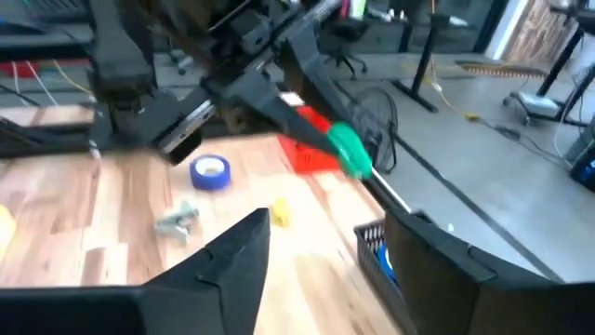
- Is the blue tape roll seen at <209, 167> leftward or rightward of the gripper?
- Left
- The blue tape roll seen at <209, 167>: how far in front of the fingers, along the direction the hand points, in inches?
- 13.9 inches
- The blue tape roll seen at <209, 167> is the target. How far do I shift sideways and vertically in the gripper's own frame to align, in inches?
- Left by 6.3 inches; down by 4.4 inches
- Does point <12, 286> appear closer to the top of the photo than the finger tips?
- No
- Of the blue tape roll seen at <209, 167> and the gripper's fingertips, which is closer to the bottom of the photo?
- The gripper's fingertips
